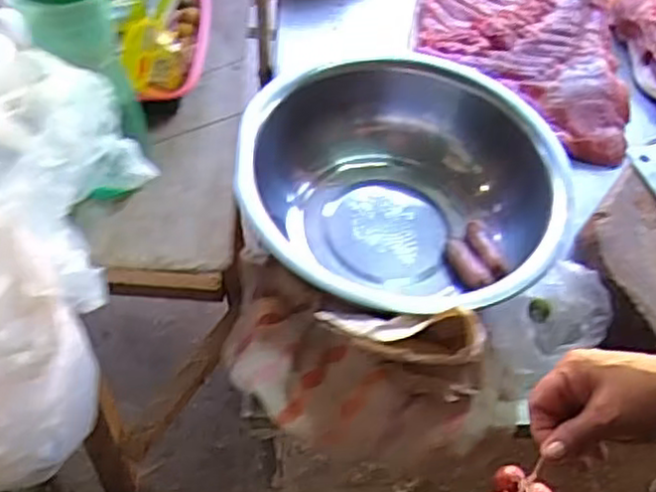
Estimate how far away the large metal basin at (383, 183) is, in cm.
84.8
